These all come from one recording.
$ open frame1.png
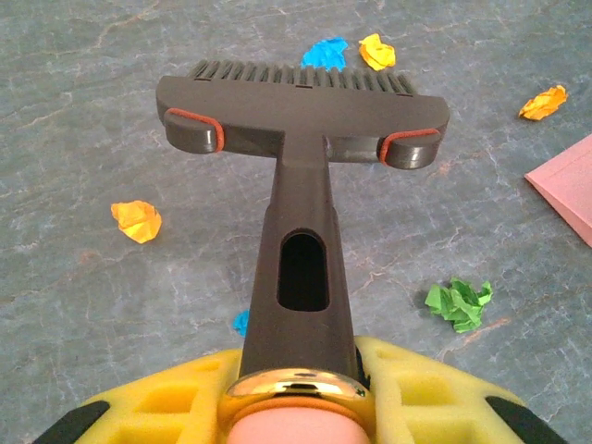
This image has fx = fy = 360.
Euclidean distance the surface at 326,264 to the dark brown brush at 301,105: 3.9 in
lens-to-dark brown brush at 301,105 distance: 6.4 in
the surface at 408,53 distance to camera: 18.3 in
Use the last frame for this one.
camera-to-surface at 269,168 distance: 15.3 in
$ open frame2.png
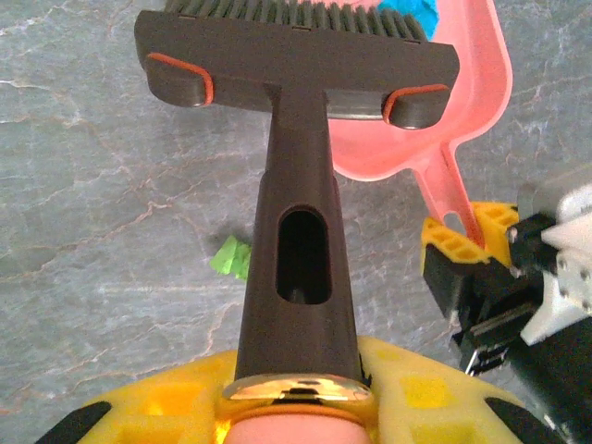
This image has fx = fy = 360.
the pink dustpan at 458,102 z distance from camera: 10.4 in
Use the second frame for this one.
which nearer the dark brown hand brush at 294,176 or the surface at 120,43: The dark brown hand brush at 294,176
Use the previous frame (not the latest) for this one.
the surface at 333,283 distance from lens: 3.2 in
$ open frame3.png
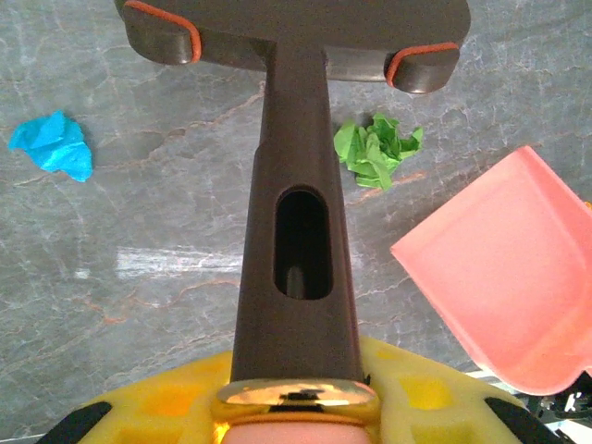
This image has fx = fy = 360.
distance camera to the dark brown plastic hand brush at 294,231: 3.1 in
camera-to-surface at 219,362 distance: 3.0 in
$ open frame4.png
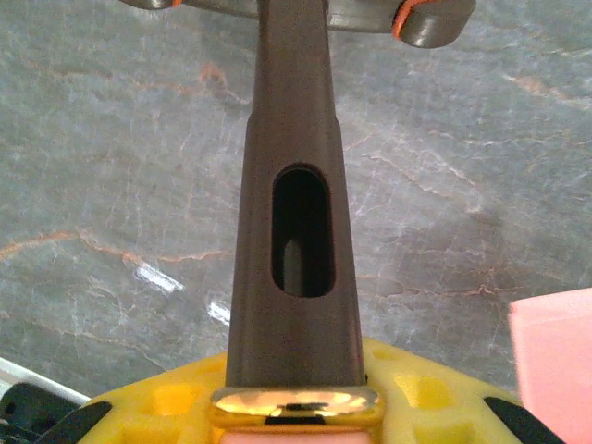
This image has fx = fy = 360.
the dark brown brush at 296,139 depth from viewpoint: 3.0 in
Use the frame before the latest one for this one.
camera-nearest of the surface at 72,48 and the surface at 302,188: The surface at 302,188
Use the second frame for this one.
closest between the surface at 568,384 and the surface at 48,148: The surface at 568,384
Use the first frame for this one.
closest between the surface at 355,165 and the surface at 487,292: The surface at 487,292
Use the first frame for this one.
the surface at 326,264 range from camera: 3.4 in
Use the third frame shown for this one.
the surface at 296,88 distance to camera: 4.1 in
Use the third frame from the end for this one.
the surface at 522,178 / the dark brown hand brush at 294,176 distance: 12.0 in
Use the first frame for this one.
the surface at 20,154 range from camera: 14.9 in
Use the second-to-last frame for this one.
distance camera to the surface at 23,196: 8.0 in
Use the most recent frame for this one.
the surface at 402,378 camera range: 2.8 in
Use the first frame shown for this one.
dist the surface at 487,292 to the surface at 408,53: 12.4 in
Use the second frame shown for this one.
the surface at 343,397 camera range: 2.5 in
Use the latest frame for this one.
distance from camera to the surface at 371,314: 11.7 in
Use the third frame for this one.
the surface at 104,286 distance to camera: 9.1 in
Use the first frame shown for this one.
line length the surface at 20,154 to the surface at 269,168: 10.3 in
